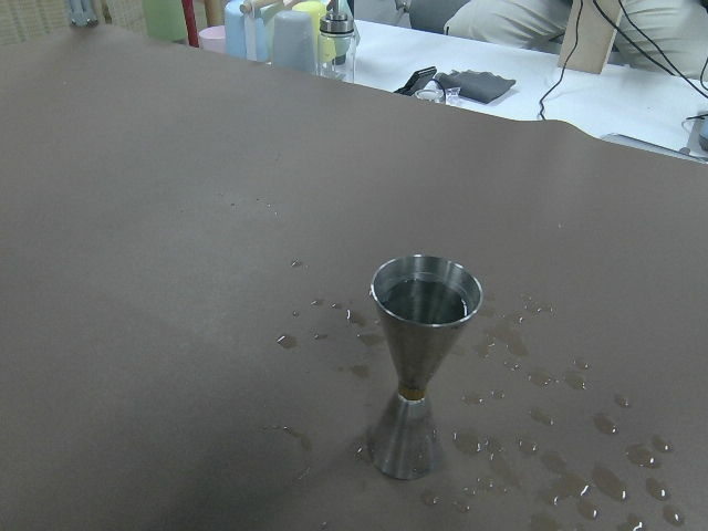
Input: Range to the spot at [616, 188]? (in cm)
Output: 51.9
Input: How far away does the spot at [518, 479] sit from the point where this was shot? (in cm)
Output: 27.5
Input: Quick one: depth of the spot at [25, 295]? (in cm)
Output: 37.6
